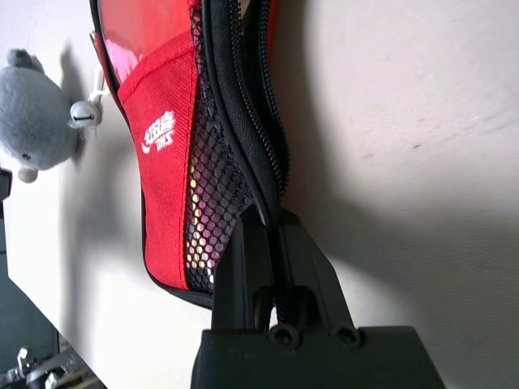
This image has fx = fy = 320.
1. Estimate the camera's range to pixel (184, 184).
~147 mm
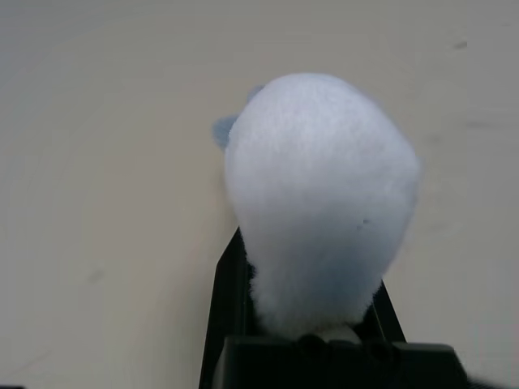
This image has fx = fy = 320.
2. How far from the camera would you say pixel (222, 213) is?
~189 mm
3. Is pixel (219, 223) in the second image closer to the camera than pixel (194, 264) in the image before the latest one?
no
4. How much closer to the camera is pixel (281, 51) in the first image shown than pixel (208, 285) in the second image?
29 mm
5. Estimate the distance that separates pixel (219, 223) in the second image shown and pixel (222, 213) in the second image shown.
~6 mm
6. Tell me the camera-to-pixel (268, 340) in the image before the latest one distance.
~62 mm
